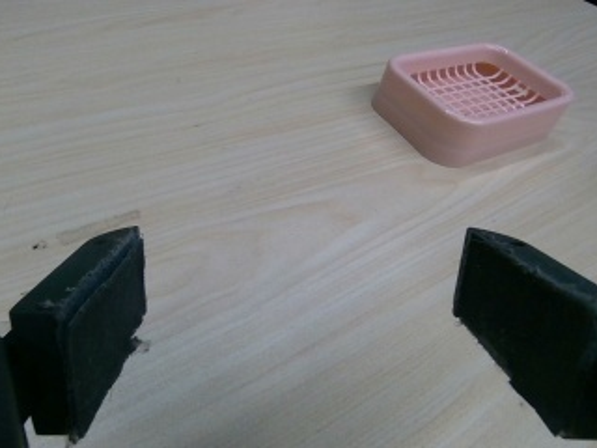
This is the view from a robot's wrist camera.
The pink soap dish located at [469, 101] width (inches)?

5.2 in.

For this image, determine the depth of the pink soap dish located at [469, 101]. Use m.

0.288 m.

